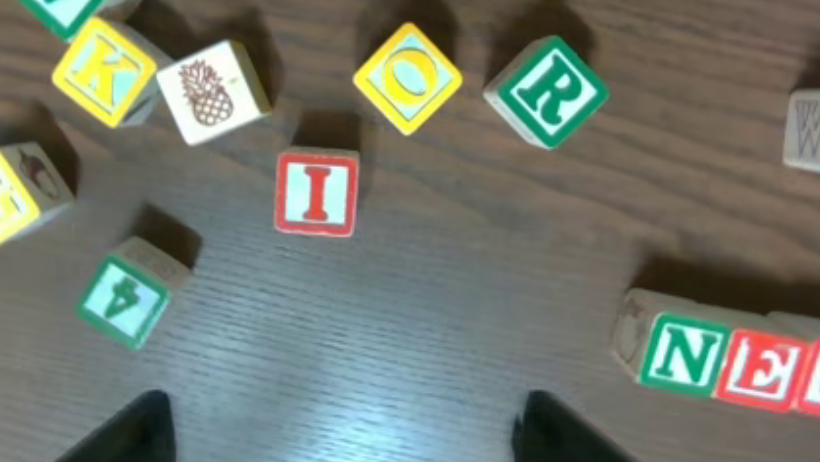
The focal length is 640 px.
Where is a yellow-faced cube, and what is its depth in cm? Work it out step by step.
Position in the image: (406, 77)
Opposite edges: (379, 109), (437, 50)
Size in the image = √((437 − 379)² + (109 − 50)²) = 83 px
Physical size ≈ 2.9 cm
Depth = focal length × physical size ÷ size in the image = 640 × 2.9 ÷ 83 = 22.4 cm
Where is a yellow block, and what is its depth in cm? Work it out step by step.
Position in the image: (106, 71)
Opposite edges: (71, 47), (138, 95)
Size in the image = √((138 − 71)² + (95 − 47)²) = 82 px
Physical size ≈ 3.0 cm
Depth = focal length × physical size ÷ size in the image = 640 × 3.0 ÷ 82 = 23.4 cm
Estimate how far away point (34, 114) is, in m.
0.268
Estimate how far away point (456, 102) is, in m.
0.259
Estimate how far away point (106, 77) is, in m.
0.234
